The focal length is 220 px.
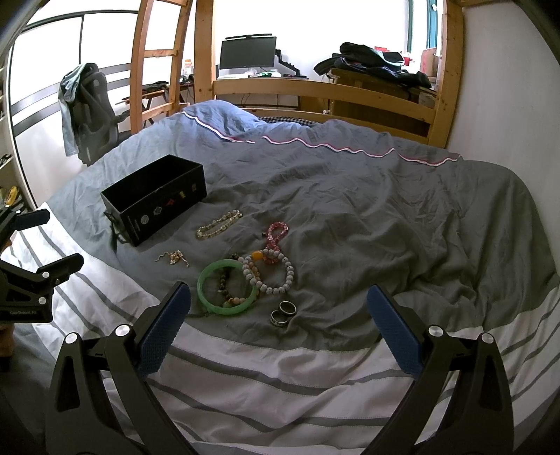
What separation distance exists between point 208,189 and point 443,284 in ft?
1.463

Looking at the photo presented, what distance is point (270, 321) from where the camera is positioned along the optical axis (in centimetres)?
22.1

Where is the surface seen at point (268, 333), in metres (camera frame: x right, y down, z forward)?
(-0.012, 0.114, 0.211)

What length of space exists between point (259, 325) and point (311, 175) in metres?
0.326

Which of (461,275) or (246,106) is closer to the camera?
(461,275)

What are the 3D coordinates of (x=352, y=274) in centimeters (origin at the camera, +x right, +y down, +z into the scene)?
(9.2, 6.2, 26.0)

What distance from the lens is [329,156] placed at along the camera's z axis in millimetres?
508

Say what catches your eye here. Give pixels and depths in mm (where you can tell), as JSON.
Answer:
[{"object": "bed", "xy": [350, 196], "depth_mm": 354}, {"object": "black box", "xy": [153, 199], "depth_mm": 295}, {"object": "green bangle", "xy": [226, 287]}]

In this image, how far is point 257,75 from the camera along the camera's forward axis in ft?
4.775

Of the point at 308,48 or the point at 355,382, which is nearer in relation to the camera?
the point at 355,382

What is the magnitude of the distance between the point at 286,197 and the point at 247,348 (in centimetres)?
24.8

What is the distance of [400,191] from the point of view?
0.363 m

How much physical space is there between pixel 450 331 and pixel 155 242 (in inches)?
16.98

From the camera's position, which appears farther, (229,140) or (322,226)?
(229,140)

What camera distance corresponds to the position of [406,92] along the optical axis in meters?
0.702

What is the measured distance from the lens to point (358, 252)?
11.08 inches

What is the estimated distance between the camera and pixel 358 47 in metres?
0.757

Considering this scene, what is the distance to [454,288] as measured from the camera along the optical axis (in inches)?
9.06
